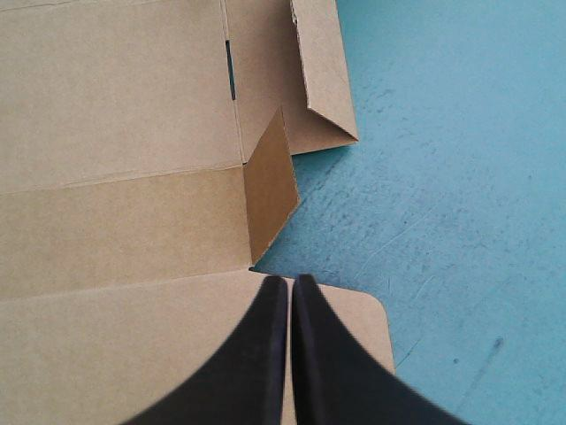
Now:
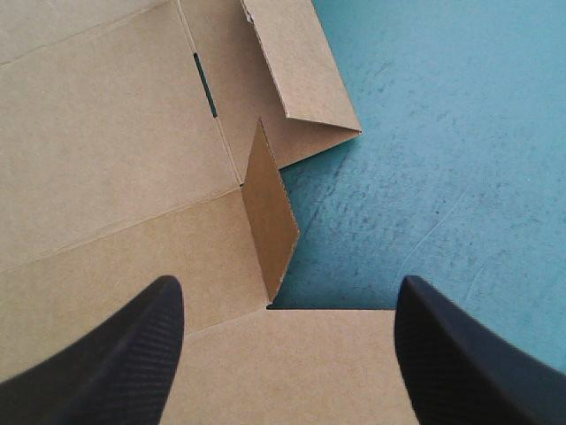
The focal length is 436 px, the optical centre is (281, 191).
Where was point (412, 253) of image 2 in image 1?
[378, 252]
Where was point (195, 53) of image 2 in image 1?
[227, 40]
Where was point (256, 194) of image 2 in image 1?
[260, 171]
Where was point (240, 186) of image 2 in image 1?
[244, 164]
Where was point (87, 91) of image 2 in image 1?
[121, 49]
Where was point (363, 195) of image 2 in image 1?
[347, 195]
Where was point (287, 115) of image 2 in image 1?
[308, 106]
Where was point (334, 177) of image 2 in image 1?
[325, 175]
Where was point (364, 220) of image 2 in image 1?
[344, 216]
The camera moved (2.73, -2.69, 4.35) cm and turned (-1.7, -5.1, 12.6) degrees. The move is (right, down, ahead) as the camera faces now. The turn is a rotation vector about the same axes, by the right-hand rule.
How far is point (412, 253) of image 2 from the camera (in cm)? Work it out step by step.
Match in image 1: (378, 252)
Lens distortion: small
Without the rotation = (378, 252) rotated by (1.7, 5.1, -12.6) degrees = (429, 213)
Disparity in y = 213 - 253 = -40 px
Pixels from centre = 213 - 191 = 22 px
Depth = (focal length * move down - pixels from centre * move ahead) / disparity = (436 * (-2.69) - 22 * 4.35) / (-40) = (-1172.84 - 95.7) / (-40) = -1268.54 / (-40) = 31.7 cm
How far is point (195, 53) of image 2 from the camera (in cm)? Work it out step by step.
Match in image 1: (227, 40)
Lens distortion: small
Without the rotation = (227, 40) rotated by (1.7, 5.1, -12.6) degrees = (232, 38)
Disparity in x = 232 - 195 = 37 px
Pixels from centre = 232 - 281 = -49 px
Depth = (focal length * move right - pixels from centre * move ahead) / disparity = (436 * 2.73 - (-49) * 4.35) / 37 = (1190.28 - (-213.15)) / 37 = 1403.43 / 37 = 37.9 cm
